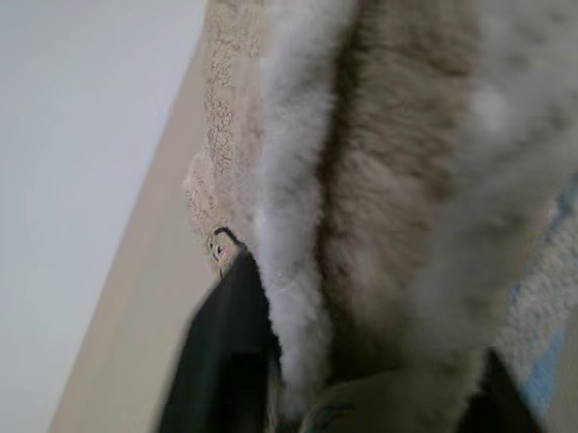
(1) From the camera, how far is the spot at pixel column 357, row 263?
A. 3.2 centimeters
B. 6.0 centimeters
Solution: B.
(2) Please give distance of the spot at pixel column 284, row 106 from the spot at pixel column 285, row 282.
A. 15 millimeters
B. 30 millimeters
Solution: B.
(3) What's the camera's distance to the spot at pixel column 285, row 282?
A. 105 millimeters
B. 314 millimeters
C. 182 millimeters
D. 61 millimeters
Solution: D.
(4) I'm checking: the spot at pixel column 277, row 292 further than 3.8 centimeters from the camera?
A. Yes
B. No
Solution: A.
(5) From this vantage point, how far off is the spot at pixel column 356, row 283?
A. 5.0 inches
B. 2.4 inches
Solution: B.
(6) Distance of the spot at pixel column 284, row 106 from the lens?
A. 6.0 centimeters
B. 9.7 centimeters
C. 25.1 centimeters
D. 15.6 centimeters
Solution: A.
